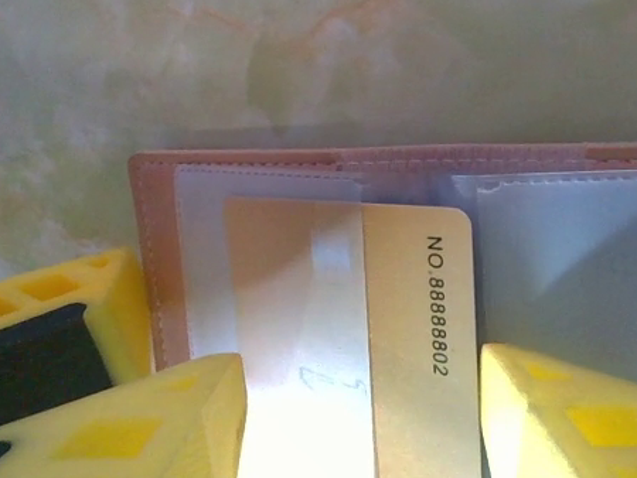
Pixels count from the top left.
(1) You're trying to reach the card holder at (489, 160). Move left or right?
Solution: right
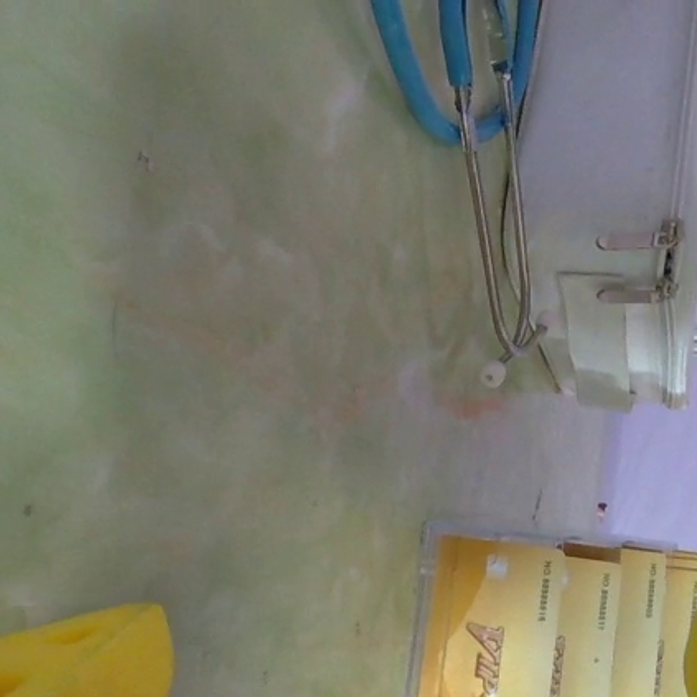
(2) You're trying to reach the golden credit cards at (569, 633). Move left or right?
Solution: right
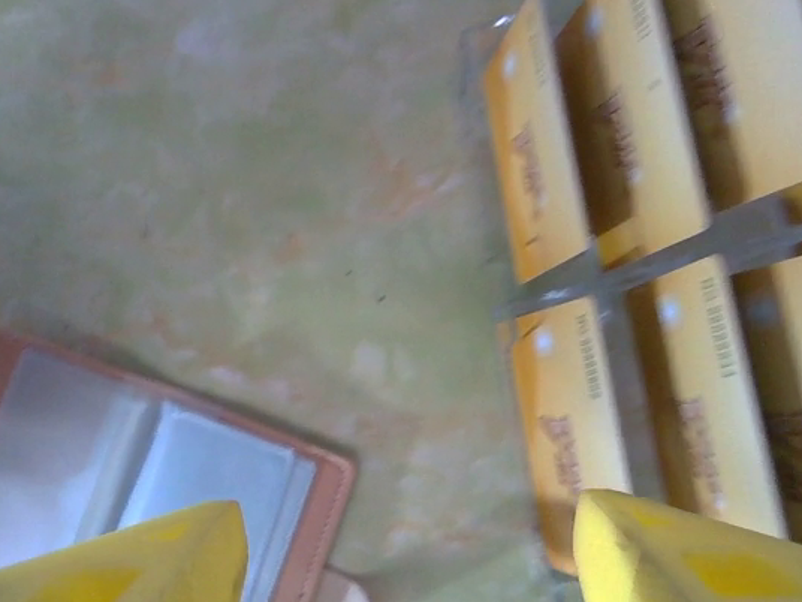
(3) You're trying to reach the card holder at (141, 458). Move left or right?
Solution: left
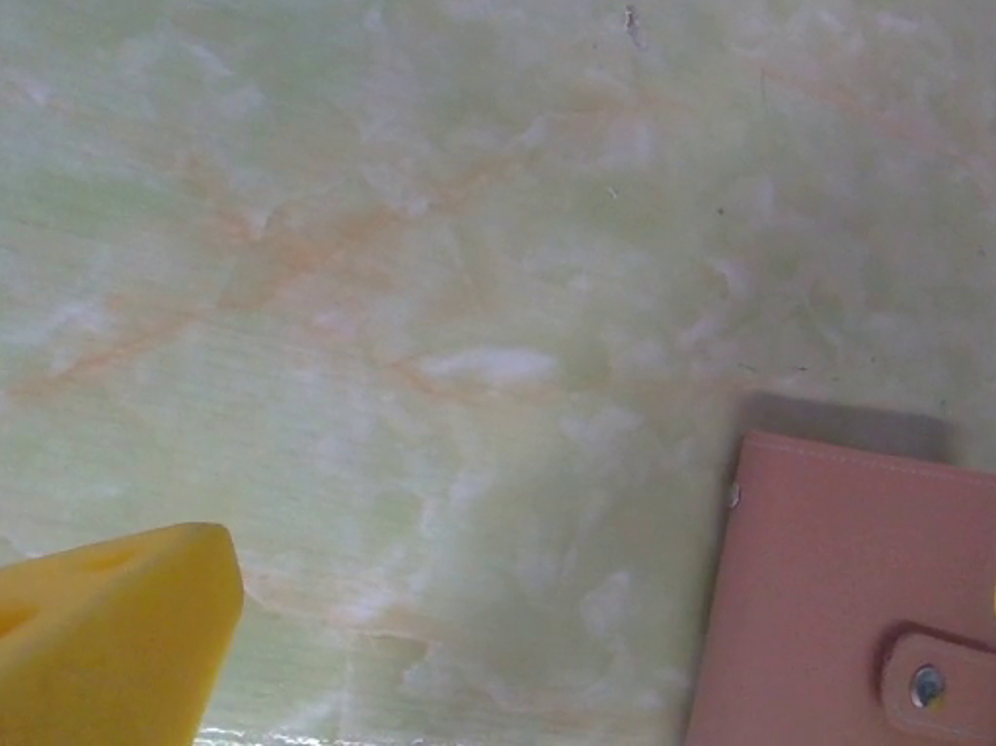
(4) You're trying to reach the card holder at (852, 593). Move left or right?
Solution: right
